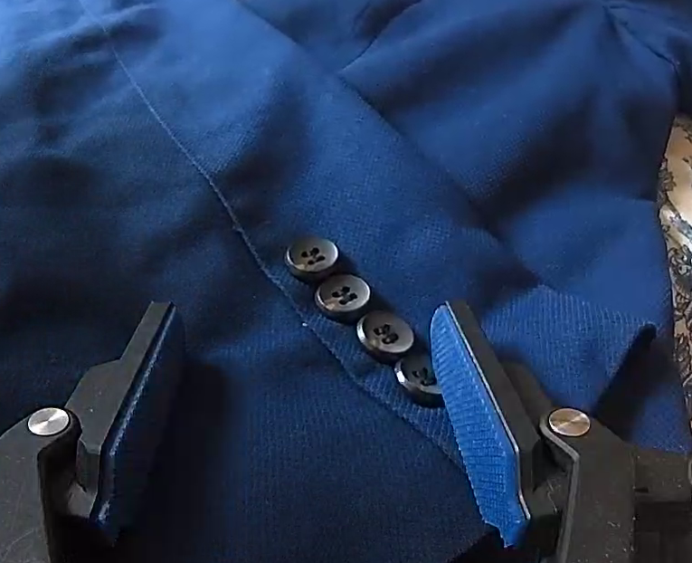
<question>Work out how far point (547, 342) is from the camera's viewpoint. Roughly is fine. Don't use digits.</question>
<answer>five inches</answer>
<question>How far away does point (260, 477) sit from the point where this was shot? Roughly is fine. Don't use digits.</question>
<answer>four inches</answer>
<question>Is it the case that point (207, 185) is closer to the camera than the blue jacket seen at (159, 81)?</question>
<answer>yes</answer>
